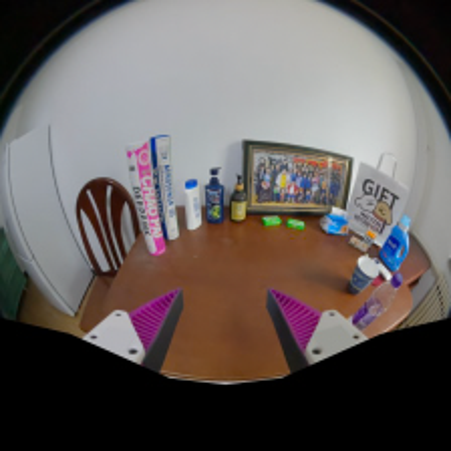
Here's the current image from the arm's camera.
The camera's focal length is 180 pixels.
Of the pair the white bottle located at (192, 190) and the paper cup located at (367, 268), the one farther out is the white bottle.
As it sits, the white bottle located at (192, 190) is 19 cm tall.
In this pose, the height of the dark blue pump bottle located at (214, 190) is 23 cm.
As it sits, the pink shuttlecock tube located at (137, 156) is 37 cm tall.
